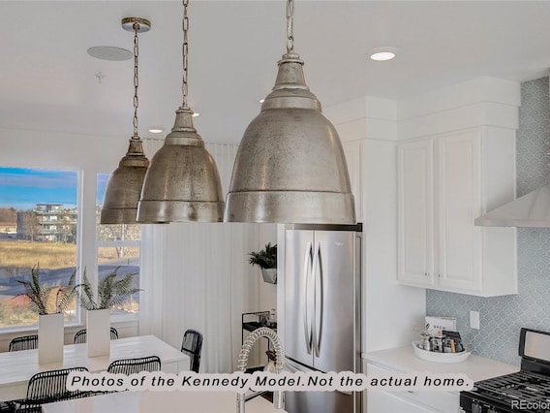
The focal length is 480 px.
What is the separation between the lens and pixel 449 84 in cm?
306

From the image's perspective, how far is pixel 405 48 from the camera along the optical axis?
2.40 meters

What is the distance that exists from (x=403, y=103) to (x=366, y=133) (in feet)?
1.19

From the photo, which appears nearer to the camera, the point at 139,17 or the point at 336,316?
the point at 139,17

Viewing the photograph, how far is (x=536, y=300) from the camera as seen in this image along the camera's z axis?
2951 mm

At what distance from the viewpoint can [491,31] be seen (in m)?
2.18

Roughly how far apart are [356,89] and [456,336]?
1.78m

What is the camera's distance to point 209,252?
17.3 ft

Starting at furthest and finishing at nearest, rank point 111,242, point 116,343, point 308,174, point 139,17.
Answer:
point 111,242
point 116,343
point 139,17
point 308,174

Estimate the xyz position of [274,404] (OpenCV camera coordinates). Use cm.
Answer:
(0, 82, 196)

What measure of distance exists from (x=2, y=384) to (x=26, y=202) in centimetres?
214

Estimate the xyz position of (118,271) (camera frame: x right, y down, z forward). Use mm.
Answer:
(-1637, 684, 4949)

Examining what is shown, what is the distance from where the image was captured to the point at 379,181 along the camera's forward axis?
346 cm

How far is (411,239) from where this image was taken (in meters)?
3.40

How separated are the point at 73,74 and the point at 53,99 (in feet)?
2.29

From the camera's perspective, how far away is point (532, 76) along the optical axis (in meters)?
2.90

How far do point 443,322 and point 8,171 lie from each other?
13.5 ft

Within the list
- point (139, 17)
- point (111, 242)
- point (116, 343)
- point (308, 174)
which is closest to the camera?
point (308, 174)

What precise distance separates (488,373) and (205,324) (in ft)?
10.2

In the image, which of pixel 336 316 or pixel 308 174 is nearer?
pixel 308 174

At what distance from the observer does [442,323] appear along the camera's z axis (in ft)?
11.0

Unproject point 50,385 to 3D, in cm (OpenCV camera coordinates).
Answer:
(-141, 113, 297)

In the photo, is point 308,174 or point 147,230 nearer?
point 308,174
